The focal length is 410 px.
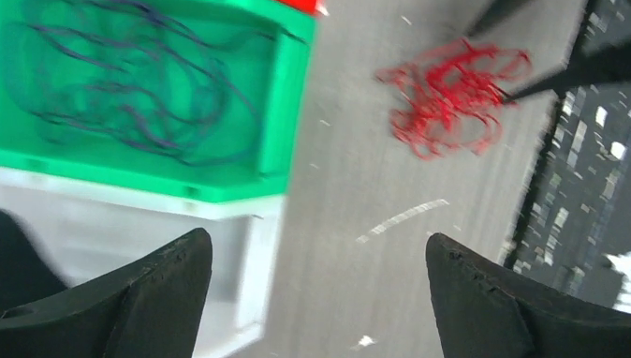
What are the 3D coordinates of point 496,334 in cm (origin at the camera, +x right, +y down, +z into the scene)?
(4.0, 3.4, 8.7)

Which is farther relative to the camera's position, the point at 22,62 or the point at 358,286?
the point at 358,286

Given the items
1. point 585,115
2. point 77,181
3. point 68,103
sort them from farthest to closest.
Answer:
point 585,115 → point 68,103 → point 77,181

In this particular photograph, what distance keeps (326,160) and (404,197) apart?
71mm

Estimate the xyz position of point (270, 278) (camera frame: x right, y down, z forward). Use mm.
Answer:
(-35, 77, 310)

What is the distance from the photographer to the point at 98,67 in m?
0.291

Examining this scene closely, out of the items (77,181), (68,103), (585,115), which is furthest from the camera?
(585,115)

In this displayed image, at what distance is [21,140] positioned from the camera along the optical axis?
249 mm

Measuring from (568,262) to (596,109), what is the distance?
0.132 m

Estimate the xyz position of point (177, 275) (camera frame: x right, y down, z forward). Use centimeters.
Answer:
(-3.9, 2.8, 11.5)

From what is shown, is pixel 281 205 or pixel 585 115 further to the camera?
pixel 585 115

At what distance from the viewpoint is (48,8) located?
0.251 meters

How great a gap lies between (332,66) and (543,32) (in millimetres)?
161

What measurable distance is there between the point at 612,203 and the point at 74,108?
0.431 meters

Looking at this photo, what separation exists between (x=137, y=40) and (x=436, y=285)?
26.3 centimetres

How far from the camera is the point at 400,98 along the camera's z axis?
0.310 m

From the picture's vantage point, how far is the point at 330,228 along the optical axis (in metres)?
0.333

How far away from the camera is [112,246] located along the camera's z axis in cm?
32.8

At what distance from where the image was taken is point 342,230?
0.333m

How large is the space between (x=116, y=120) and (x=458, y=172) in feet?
0.870

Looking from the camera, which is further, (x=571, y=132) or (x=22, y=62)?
(x=571, y=132)

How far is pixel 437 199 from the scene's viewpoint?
12.98 inches

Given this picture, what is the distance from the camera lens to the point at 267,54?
0.294 metres
